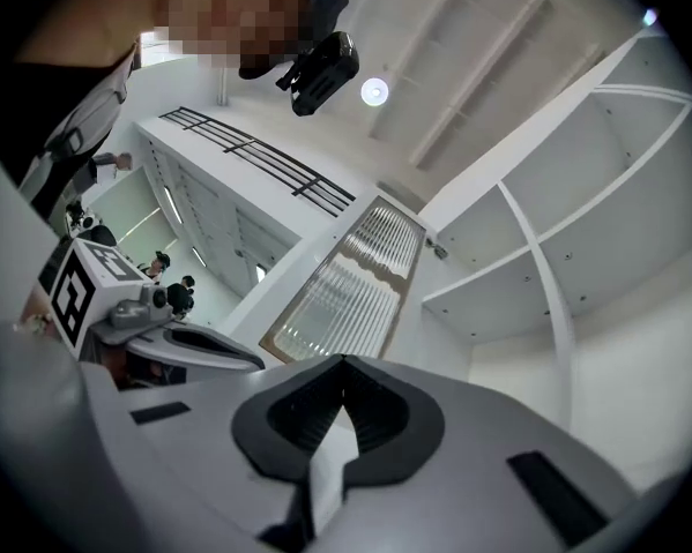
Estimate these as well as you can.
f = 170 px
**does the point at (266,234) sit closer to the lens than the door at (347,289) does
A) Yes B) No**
B)

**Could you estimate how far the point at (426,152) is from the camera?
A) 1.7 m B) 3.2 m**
B)

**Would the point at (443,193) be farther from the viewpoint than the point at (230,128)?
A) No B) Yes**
A)

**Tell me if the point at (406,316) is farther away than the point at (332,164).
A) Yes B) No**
B)

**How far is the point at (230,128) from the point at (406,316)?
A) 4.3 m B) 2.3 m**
A)

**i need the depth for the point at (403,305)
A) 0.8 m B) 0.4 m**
B)

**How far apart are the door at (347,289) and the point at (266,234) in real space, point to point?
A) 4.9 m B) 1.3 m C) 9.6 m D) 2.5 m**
D)

